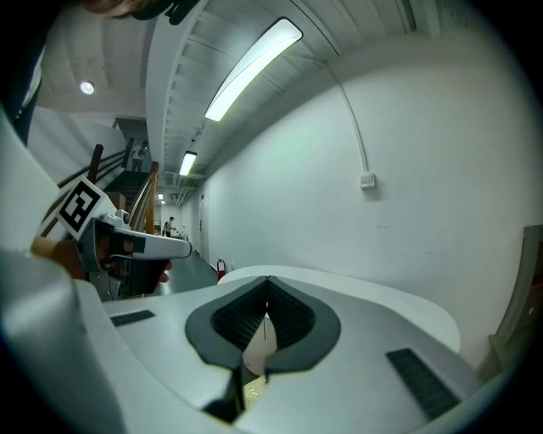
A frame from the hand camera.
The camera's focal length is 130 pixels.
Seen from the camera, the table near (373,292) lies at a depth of 19 inches.
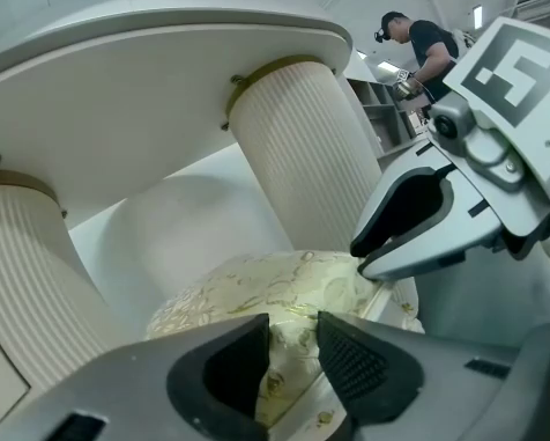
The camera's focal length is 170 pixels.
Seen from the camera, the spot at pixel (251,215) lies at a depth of 27 inches.
